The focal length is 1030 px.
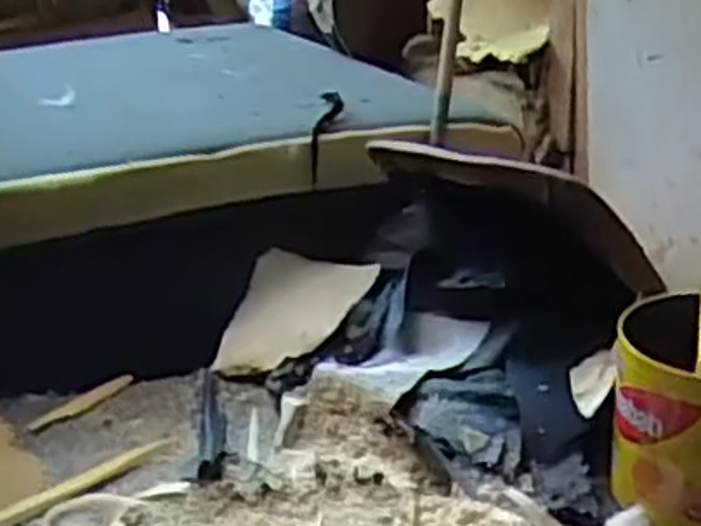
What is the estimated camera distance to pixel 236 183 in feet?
3.947

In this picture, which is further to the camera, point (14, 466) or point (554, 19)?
point (554, 19)

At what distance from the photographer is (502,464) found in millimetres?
928

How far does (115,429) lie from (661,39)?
0.659m

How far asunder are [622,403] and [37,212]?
651 mm

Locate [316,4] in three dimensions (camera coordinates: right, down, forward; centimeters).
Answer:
(-6.0, -45.3, 180.5)

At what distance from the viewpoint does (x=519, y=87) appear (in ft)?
4.755

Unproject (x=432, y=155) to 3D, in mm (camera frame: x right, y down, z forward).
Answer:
(81, -106, 1025)

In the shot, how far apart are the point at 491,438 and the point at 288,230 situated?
40.8 cm

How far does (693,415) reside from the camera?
0.807 m

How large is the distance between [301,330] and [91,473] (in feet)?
1.027

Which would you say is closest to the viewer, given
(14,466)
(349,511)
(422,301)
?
(349,511)

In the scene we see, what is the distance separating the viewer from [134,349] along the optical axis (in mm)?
1281

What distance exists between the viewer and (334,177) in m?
1.229

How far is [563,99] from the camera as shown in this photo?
53.96 inches

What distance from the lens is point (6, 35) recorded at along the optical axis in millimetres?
2262

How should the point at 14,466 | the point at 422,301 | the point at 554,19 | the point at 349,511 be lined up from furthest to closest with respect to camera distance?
the point at 554,19 → the point at 422,301 → the point at 14,466 → the point at 349,511

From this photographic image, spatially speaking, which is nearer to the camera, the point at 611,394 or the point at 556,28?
the point at 611,394

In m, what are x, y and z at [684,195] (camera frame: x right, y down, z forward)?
(0.315, -0.064, 0.994)

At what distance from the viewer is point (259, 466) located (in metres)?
0.964

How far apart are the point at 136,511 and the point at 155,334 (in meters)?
0.400

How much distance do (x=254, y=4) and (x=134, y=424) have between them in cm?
148.0

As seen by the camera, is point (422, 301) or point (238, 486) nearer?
point (238, 486)
